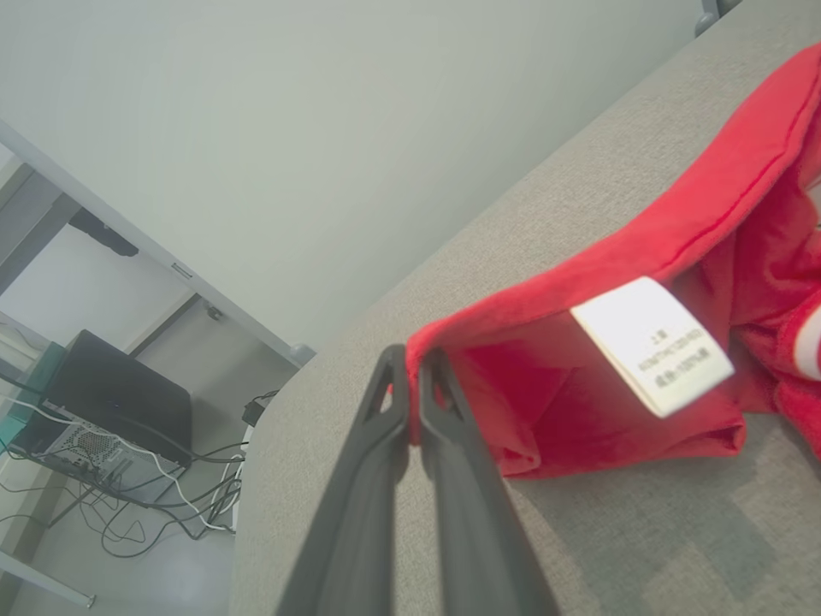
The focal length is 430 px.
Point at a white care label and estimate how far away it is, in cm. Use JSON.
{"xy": [670, 360], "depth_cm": 9.2}
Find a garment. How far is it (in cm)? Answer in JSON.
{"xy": [806, 165], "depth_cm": 16.4}
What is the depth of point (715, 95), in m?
0.356
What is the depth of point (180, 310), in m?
2.249
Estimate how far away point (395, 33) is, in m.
0.604
